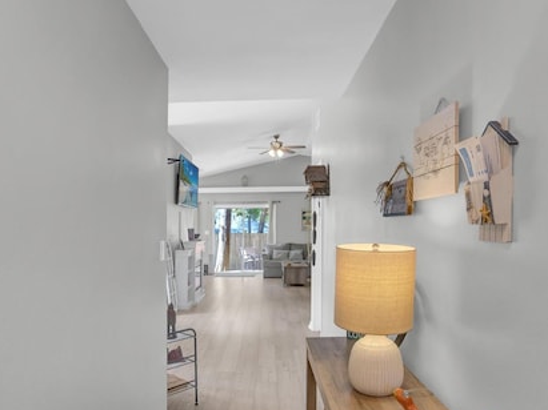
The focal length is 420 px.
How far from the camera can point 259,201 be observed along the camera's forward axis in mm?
11246

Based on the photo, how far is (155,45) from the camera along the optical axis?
8.07 ft

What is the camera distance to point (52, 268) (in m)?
1.25

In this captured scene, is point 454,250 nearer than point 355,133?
Yes

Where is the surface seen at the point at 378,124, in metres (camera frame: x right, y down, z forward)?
(0.57, -0.45, 2.41)

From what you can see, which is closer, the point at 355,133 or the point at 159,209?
the point at 159,209

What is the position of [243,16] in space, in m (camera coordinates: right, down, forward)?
(-0.16, -0.96, 2.16)

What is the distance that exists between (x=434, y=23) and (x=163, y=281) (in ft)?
6.69

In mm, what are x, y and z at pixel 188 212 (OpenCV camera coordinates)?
(-1618, 142, 7826)

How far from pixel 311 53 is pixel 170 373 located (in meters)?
2.92

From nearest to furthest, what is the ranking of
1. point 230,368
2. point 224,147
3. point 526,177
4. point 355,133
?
1. point 526,177
2. point 355,133
3. point 230,368
4. point 224,147

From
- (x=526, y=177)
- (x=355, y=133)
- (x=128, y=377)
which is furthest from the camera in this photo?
(x=355, y=133)

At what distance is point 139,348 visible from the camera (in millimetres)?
2128

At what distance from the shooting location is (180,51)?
255 cm

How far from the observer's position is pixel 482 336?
3.93ft

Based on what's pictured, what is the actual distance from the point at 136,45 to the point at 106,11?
0.41 metres

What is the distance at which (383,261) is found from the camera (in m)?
1.41

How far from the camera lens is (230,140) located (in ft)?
23.8

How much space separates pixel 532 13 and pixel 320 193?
11.3 feet

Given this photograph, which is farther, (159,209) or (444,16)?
(159,209)

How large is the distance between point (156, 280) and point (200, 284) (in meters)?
5.01

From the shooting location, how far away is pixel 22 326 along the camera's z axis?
1.08m

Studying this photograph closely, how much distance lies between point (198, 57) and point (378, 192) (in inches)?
55.6
